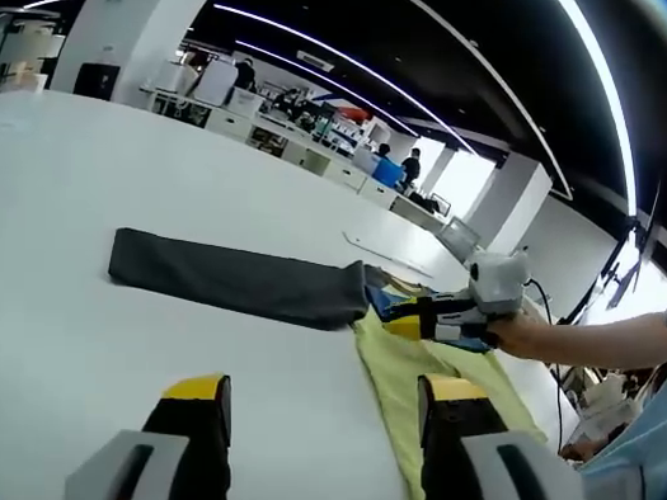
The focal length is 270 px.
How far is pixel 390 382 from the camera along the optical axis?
0.856 feet

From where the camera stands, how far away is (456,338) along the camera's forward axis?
29.2 centimetres

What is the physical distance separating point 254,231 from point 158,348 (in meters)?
0.262

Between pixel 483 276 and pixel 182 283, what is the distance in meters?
0.335

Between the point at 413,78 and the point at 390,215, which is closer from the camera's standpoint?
the point at 390,215

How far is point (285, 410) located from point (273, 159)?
94.9 centimetres

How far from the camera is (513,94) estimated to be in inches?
91.16

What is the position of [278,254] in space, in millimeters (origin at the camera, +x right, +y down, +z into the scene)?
(-79, 6, 381)

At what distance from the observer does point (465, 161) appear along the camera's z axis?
5570 millimetres

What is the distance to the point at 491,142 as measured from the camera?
4538mm

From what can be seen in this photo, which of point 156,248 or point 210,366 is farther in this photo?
point 156,248

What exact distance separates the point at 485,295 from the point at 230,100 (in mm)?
2318

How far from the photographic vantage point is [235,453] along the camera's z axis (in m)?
0.127

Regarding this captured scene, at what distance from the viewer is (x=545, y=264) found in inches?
151.07

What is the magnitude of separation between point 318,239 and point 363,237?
0.186 meters

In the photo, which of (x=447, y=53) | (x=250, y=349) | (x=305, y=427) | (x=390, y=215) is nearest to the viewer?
(x=305, y=427)

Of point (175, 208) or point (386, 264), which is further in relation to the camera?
point (386, 264)

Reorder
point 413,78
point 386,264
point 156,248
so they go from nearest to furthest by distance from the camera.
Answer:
point 156,248 < point 386,264 < point 413,78

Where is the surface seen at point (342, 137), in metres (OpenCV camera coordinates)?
(0.214, -2.503, 5.598)

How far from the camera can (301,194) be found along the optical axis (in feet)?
2.366

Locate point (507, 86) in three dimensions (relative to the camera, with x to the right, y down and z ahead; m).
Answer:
(2.097, -1.981, 2.249)

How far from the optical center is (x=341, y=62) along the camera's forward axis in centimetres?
490.7

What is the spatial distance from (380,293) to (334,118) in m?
5.948
